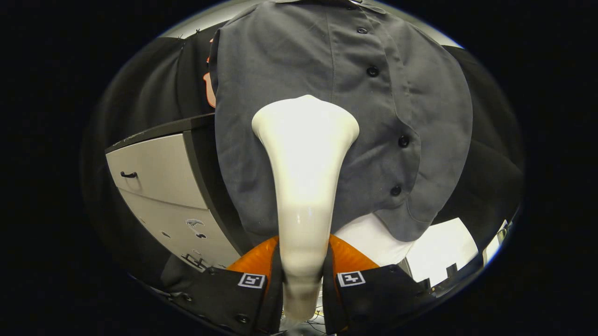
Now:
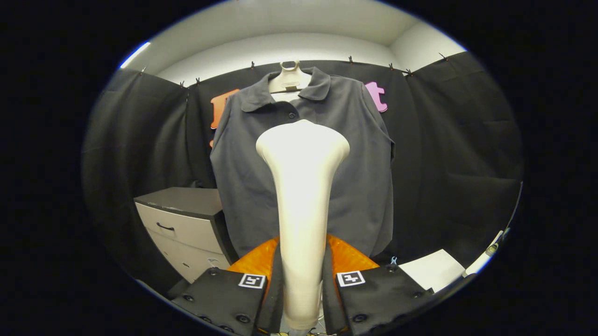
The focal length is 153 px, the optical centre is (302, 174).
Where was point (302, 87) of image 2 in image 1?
out of view
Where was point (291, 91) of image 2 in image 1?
out of view
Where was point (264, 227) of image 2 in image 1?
hidden
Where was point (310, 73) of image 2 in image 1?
out of view
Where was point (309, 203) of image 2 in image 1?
moved
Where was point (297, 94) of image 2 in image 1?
out of view
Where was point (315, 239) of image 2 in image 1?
moved
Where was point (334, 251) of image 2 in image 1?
on the gripper
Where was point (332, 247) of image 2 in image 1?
on the gripper
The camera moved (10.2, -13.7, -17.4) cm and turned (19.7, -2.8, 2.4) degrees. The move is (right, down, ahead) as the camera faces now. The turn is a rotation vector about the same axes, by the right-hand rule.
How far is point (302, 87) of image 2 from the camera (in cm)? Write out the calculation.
Match in image 1: out of view, so can't triangulate
Depth ≈ 35.1 cm
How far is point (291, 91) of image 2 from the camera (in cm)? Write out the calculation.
Match in image 1: out of view, so can't triangulate
Depth ≈ 35.9 cm
